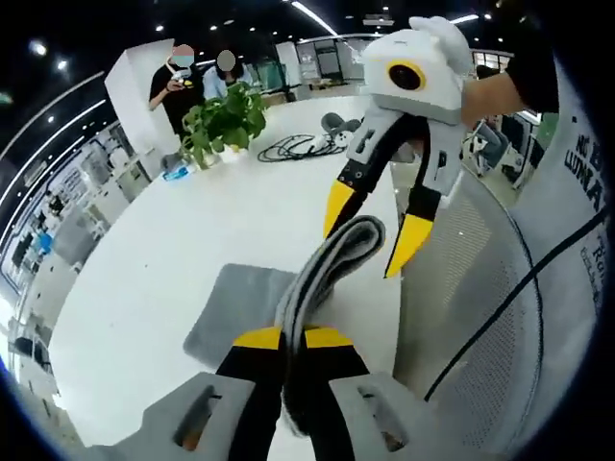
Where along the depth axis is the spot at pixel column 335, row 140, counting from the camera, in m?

Roughly 0.642 meters.

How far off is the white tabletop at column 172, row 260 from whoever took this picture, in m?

Close to 0.425 meters.

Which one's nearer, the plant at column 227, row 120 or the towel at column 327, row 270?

The towel is closer.

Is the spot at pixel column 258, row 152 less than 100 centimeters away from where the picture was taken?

yes

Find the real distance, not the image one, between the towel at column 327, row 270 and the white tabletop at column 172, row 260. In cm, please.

My estimate is 44.7 centimeters.

